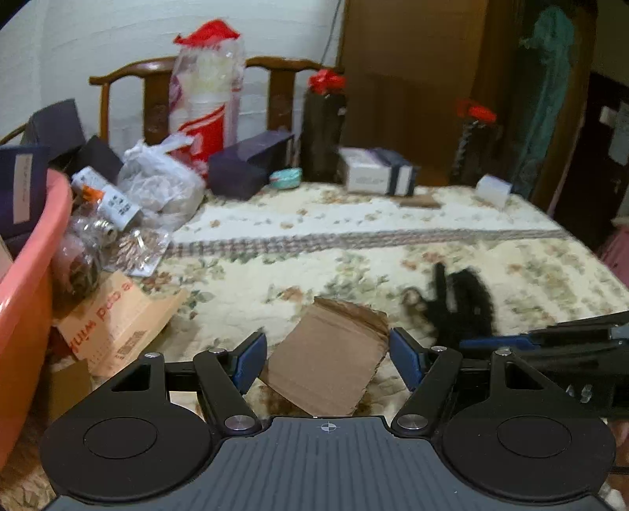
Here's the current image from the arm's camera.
### If you stretched a string from the spot at (458,209) straight to the spot at (297,263), how long would it be?
a) 73 centimetres b) 19 centimetres c) 29 centimetres d) 46 centimetres
c)

### What depth would a depth sensor at the camera report for the spot at (298,90)?
a) 56 centimetres b) 115 centimetres c) 28 centimetres d) 234 centimetres
b)

### Which is further into the scene, the spot at (297,263) or the spot at (458,209)?
a) the spot at (458,209) b) the spot at (297,263)
a)

### Find the real distance, not the image one, between the spot at (115,341) and the spot at (181,386).
a) 28 centimetres b) 13 centimetres
b)

